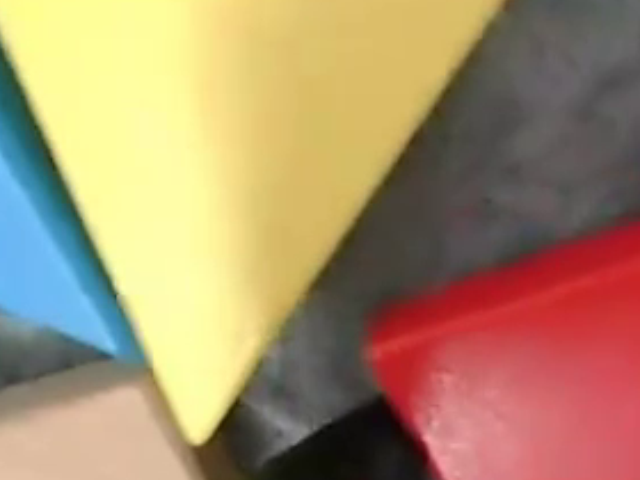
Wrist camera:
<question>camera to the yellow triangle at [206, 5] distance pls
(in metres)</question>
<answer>Roughly 0.091 metres from the viewpoint.</answer>
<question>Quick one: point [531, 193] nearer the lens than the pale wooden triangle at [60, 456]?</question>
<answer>Yes.</answer>
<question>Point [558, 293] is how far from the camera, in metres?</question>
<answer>0.100 metres.</answer>
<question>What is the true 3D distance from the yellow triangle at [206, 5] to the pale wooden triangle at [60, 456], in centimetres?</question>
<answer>I get 5.9 centimetres.</answer>
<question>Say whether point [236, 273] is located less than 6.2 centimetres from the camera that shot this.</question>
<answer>No.</answer>
